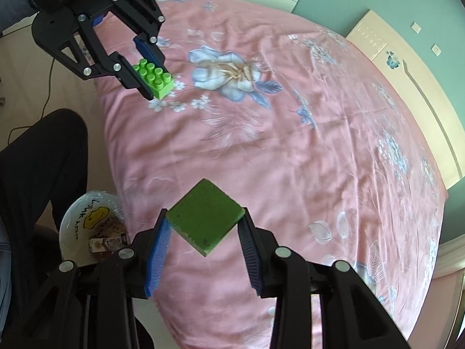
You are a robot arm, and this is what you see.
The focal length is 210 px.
The green block seen at <206, 213> is at a depth of 10.1 cm.
The breadth of the green block seen at <206, 213> is about 2.9 cm.
